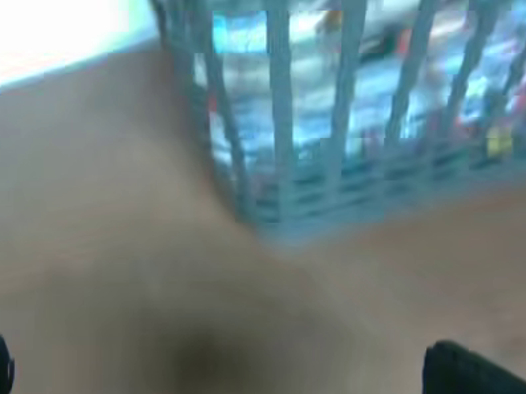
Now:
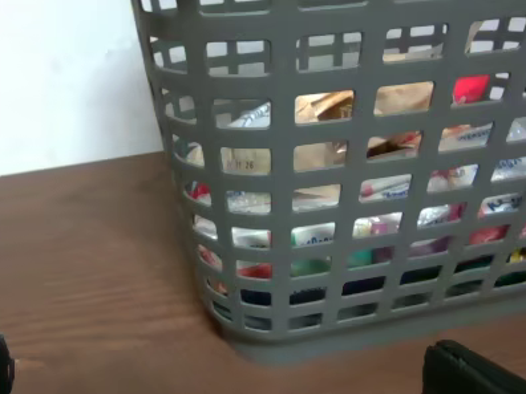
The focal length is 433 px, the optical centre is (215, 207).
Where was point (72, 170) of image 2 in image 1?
[86, 69]
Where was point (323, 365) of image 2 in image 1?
[326, 242]
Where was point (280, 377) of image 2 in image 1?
[292, 254]
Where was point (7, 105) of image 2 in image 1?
[10, 10]
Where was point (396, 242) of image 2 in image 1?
[382, 153]
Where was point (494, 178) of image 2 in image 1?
[470, 93]
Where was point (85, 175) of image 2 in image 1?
[100, 74]
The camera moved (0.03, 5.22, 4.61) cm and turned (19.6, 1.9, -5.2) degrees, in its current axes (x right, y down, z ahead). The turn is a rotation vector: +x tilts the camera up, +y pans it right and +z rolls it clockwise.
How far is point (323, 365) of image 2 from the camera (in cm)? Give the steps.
Match in image 1: (326, 242)
Lens distortion: small
With the camera's turn undone = (326, 242) rotated by (-19.6, -1.9, 5.2) degrees = (310, 411)
Disparity in y = 411 - 365 = 46 px
Pixels from centre = 411 - 207 = 204 px
Depth = (focal length * move down - pixels from centre * move ahead) / disparity = (433 * 5.22 - 204 * 4.61) / 46 = (2260.26 - 940.44) / 46 = 1319.82 / 46 = 28.7 cm
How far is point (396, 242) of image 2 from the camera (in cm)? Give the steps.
Match in image 1: (382, 153)
Lens distortion: small
With the camera's turn undone = (382, 153) rotated by (-19.6, -1.9, 5.2) degrees = (367, 318)
Disparity in y = 318 - 242 = 76 px
Pixels from centre = 318 - 207 = 111 px
Depth = (focal length * move down - pixels from centre * move ahead) / disparity = (433 * 5.22 - 111 * 4.61) / 76 = (2260.26 - 511.71) / 76 = 1748.55 / 76 = 23.0 cm
